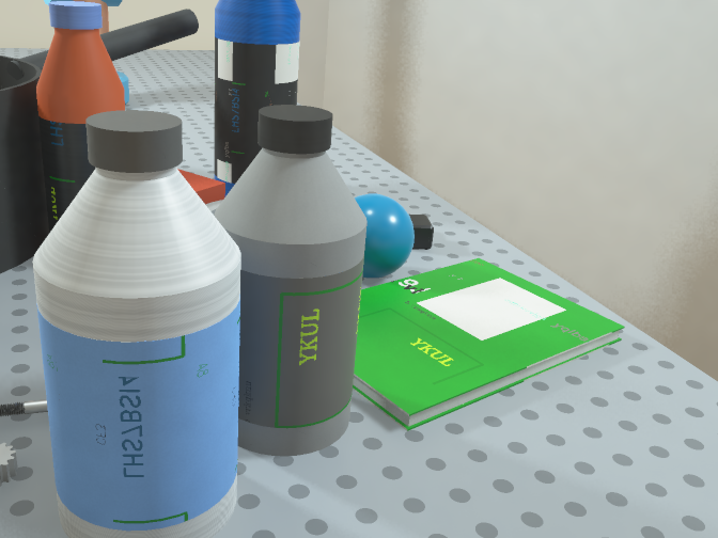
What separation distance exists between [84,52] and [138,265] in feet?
0.877

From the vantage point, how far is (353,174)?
0.739 m

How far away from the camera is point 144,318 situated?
0.232m

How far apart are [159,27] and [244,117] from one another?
0.108 meters

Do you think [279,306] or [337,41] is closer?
[279,306]

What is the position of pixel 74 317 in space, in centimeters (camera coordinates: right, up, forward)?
(-8.9, -1.5, 23.3)

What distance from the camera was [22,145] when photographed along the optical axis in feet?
1.547

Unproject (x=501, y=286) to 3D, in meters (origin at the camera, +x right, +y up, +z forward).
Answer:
(0.093, -0.011, 0.497)

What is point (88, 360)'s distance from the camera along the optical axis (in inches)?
9.35

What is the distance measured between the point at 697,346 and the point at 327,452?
0.506 m

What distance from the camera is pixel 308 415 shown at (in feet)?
1.075

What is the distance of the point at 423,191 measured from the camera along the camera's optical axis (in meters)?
0.705

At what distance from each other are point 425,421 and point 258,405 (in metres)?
0.088

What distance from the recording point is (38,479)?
0.305m

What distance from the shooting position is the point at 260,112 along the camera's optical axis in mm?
300
